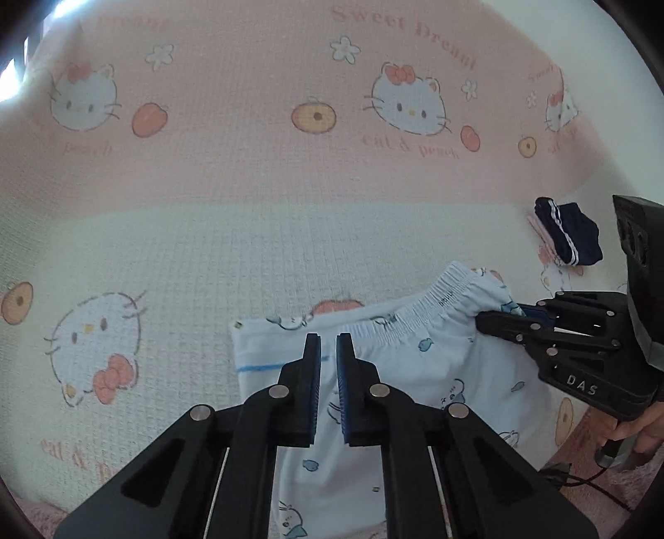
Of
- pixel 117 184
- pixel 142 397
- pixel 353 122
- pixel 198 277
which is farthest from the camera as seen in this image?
pixel 353 122

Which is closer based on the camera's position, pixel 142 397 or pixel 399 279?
pixel 142 397

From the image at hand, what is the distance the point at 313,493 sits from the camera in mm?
117

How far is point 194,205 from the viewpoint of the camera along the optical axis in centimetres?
23.4

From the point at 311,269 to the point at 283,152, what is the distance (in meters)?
0.183

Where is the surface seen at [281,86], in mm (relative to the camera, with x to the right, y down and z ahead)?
(-69, -288, 307)

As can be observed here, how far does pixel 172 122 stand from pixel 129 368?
1.099 ft

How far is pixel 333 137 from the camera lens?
33.2 cm

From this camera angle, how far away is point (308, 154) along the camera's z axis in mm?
308

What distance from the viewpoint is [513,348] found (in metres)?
0.161

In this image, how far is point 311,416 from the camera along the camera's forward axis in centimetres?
7.4

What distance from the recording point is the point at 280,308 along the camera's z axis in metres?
0.190

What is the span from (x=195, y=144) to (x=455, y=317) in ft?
1.192

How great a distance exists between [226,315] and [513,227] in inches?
15.81

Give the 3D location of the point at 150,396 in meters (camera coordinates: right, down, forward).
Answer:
(-0.125, 0.085, 0.134)

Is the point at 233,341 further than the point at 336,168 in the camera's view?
No

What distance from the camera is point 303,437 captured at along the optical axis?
6.7 centimetres

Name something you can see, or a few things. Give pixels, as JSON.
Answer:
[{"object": "pale blue shorts", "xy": [415, 365]}]
